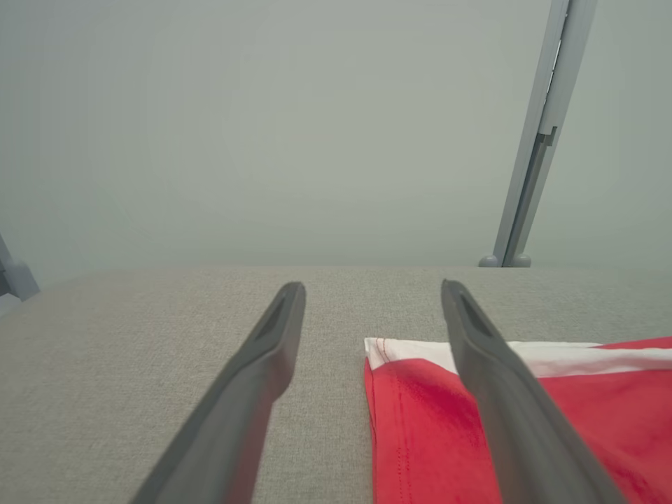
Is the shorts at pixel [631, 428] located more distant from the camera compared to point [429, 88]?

no

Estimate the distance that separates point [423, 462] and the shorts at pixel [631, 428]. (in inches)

5 in

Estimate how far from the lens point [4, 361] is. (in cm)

30 cm

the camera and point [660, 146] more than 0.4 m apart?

yes

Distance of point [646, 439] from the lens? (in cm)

17 cm

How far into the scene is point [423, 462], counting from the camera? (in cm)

19 cm

